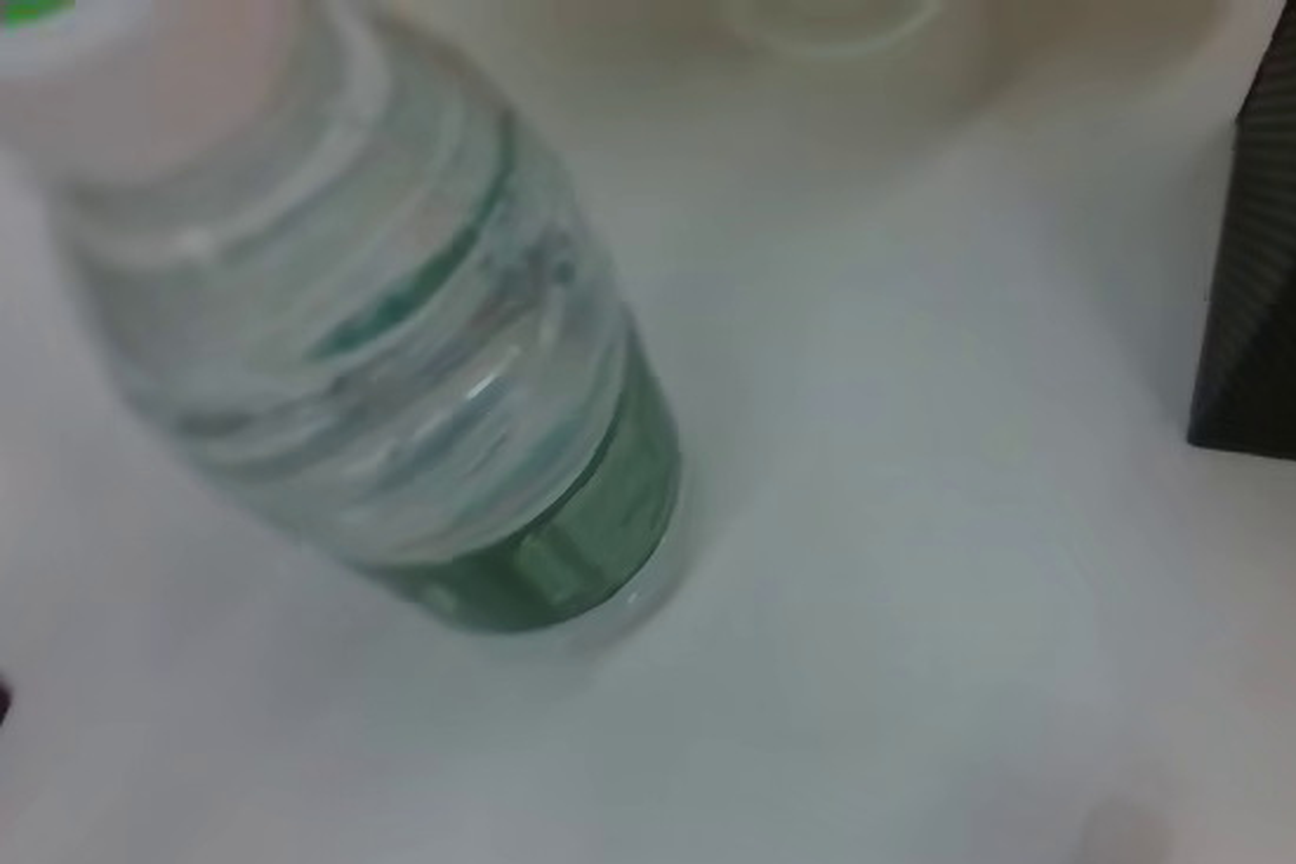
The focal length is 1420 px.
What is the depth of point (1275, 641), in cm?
26.2
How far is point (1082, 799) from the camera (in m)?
0.26
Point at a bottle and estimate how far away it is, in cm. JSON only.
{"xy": [342, 276], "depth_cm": 14.4}
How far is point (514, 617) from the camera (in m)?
0.23
